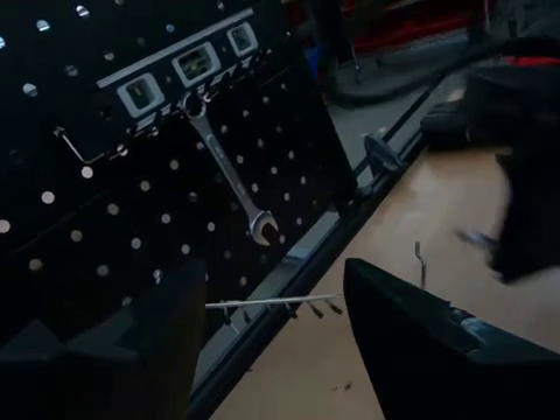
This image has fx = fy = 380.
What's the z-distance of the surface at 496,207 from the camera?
around 15.9 in
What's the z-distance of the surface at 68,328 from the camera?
around 9.8 in
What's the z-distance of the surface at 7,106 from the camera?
around 8.8 in
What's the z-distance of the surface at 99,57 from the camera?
around 10.5 in
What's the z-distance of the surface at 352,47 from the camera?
around 138.4 in
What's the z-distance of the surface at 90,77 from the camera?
around 10.3 in
